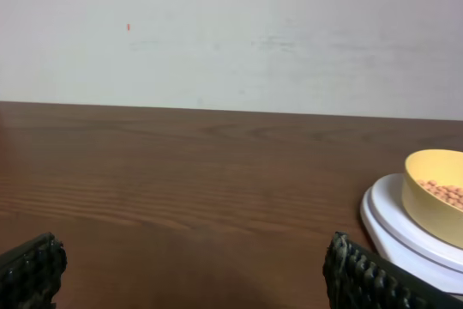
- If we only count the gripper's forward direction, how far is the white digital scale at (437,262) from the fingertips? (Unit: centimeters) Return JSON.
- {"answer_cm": 11.3}
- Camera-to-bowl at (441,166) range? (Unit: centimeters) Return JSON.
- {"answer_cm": 30.9}
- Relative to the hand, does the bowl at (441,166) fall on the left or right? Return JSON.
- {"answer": "right"}
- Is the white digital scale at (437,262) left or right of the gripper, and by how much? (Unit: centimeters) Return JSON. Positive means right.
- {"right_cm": 21.8}
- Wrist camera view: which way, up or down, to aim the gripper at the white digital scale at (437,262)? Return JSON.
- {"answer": "down"}
